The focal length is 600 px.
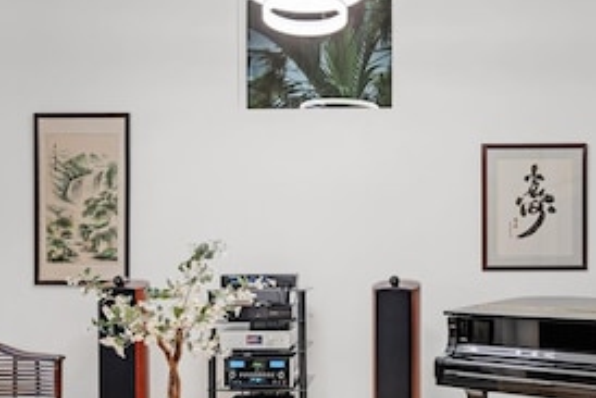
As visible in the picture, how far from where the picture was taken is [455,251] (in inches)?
173

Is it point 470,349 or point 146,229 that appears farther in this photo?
point 146,229

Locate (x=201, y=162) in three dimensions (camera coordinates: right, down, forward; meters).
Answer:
(-0.69, -0.25, 4.67)

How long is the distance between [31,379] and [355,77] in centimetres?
304

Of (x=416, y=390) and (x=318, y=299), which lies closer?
(x=416, y=390)

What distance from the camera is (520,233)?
4.30m

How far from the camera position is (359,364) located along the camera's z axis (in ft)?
14.5

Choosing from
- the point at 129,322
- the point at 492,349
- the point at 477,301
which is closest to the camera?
the point at 129,322

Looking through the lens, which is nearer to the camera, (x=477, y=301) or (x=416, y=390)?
(x=416, y=390)

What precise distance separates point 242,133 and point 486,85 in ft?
6.03

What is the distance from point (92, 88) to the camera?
15.8 feet

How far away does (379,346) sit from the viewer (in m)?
3.71

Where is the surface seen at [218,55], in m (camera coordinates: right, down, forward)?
(-0.55, -1.04, 4.72)

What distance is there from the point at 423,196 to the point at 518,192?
704mm

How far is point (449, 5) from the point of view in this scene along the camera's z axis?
4539 mm

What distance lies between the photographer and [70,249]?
4.71 metres

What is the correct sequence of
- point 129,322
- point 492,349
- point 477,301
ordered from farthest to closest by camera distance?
1. point 477,301
2. point 492,349
3. point 129,322

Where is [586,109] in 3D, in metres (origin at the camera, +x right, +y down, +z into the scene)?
(2.13, -0.65, 4.32)

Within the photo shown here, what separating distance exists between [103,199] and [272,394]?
195cm

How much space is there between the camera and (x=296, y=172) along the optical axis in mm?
4583

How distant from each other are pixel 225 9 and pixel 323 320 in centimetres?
242

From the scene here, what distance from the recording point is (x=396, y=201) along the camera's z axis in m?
4.47

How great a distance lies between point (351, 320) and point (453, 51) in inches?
84.1
